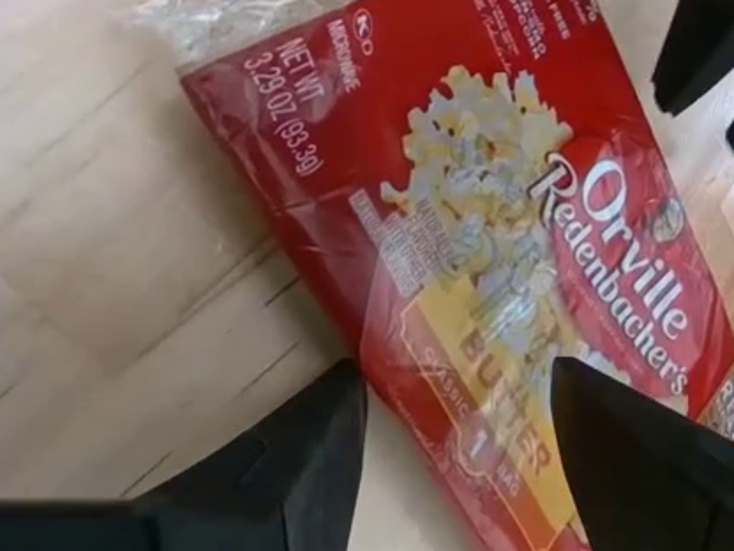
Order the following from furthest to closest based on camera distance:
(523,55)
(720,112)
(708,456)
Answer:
(720,112), (523,55), (708,456)

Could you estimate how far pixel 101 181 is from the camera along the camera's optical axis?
9.1 centimetres

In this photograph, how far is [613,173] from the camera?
12.1 cm

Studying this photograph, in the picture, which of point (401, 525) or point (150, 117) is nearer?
point (150, 117)

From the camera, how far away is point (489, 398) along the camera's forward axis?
106 millimetres

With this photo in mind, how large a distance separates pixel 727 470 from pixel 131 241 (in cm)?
8.8

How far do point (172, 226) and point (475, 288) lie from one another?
0.05 metres

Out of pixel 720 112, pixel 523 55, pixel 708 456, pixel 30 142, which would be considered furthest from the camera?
pixel 720 112

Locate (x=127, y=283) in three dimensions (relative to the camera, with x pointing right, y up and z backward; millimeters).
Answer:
(-37, -1, -93)

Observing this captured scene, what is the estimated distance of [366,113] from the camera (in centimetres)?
9.4

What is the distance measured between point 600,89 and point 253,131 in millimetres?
77

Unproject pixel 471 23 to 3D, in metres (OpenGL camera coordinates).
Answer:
(0.019, 0.046, -0.104)

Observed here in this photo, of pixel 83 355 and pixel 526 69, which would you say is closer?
pixel 83 355

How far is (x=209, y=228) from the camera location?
100 mm

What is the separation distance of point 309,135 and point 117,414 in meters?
0.05

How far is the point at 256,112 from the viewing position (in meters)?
0.09

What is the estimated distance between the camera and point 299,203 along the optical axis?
0.09 metres

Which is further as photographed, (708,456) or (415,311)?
(415,311)

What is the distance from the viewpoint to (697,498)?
0.06m

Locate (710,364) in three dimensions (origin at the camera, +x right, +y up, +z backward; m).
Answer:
(0.089, -0.023, -0.141)

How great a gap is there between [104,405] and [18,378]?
1.2cm

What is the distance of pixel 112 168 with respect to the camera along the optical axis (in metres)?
0.09
